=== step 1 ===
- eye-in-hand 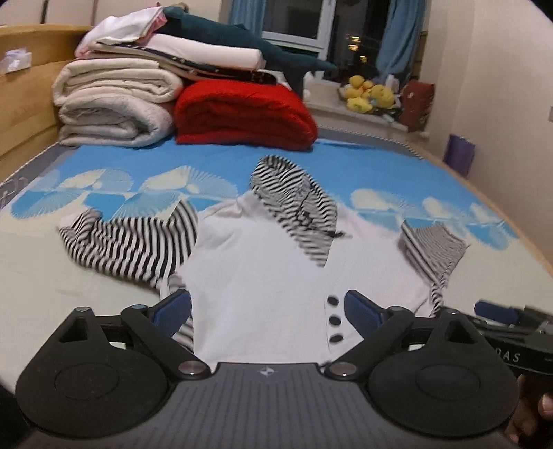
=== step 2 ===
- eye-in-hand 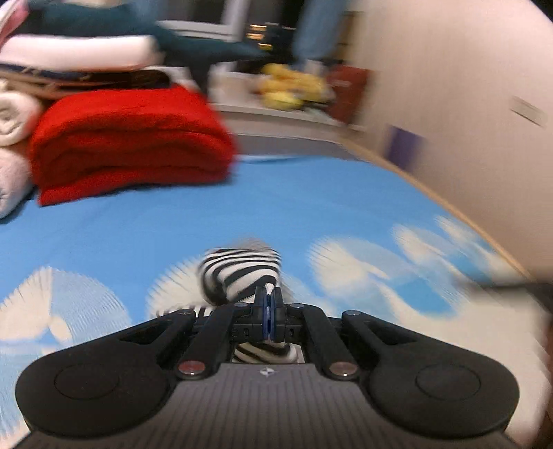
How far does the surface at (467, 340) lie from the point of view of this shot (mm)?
357 mm

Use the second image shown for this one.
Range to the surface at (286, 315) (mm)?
106 mm

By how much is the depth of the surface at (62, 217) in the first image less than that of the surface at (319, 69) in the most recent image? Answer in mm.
1010 mm

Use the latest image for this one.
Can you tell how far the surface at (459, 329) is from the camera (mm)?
382 mm

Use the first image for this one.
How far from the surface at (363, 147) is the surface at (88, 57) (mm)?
1379 mm

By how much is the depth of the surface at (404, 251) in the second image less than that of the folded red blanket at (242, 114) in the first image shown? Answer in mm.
298 mm

